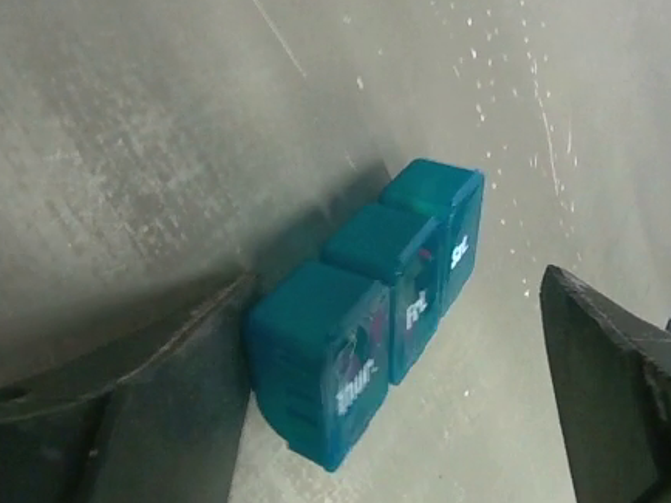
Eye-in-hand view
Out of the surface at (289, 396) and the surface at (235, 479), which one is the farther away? the surface at (235, 479)
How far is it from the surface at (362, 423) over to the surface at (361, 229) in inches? approximately 1.8 in
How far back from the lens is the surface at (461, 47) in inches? approximately 8.5 in
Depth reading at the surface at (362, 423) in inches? approximately 5.7 in
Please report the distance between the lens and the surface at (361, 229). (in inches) approximately 5.9 in
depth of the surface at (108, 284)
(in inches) approximately 5.3 in
